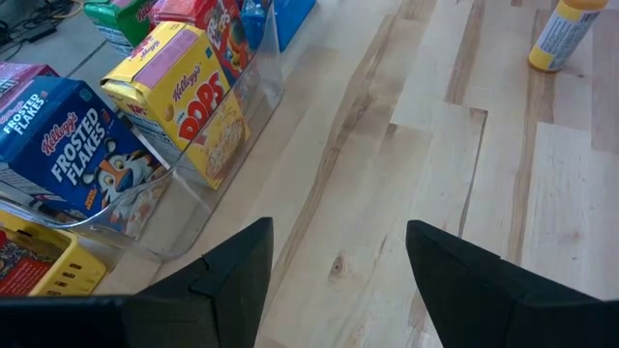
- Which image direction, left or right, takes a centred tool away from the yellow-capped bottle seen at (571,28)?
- left
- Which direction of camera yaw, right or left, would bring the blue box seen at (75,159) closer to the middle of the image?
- left
